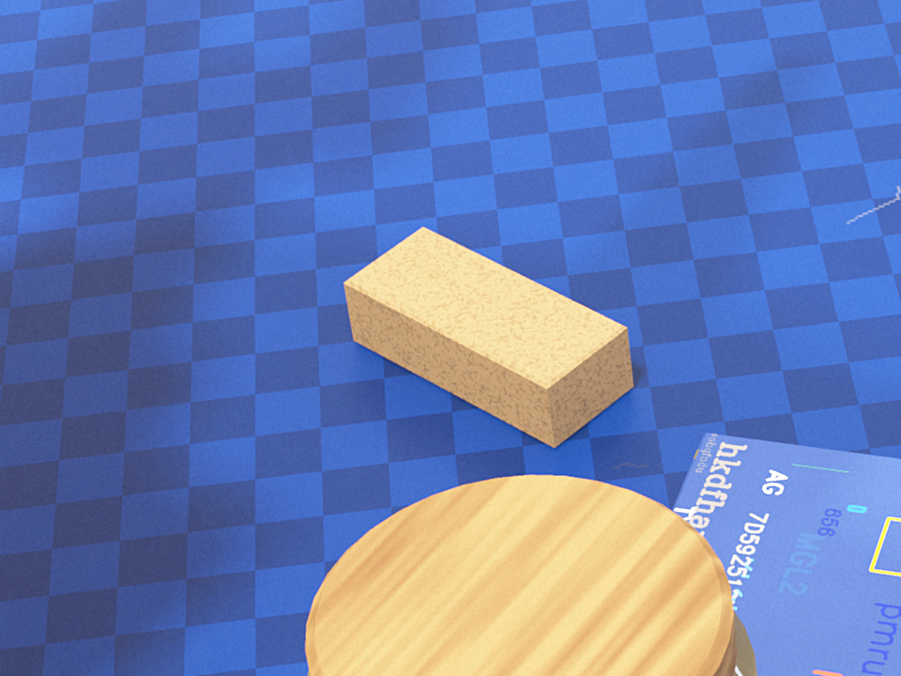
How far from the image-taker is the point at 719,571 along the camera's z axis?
574 mm

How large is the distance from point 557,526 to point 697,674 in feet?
0.161

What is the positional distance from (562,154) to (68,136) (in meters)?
0.148

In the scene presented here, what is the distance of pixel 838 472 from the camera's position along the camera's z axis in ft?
2.318

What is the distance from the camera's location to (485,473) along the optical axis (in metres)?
0.760

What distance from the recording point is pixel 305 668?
714 mm

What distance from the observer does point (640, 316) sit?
0.802 meters

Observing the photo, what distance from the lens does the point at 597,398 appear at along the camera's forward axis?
0.769m

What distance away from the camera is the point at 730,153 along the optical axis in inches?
33.61

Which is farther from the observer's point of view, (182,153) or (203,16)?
(203,16)

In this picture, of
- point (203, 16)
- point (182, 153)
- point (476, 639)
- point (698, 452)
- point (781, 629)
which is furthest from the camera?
point (203, 16)

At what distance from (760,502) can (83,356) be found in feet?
0.677

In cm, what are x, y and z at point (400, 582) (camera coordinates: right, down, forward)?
(-0.9, 4.6, 58.1)

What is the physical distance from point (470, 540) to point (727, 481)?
13.5cm

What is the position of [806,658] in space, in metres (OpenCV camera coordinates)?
(0.077, 0.069, 0.661)

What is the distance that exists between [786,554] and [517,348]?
10.7 cm

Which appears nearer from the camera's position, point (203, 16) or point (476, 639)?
point (476, 639)

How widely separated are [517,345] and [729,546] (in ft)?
0.320

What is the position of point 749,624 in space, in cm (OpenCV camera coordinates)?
(6.5, 6.3, 67.1)

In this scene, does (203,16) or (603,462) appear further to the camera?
(203,16)

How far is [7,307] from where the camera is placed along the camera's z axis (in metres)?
0.837

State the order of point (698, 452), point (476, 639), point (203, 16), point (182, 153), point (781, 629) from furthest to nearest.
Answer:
1. point (203, 16)
2. point (182, 153)
3. point (698, 452)
4. point (781, 629)
5. point (476, 639)

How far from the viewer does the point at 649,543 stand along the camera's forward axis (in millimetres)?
581
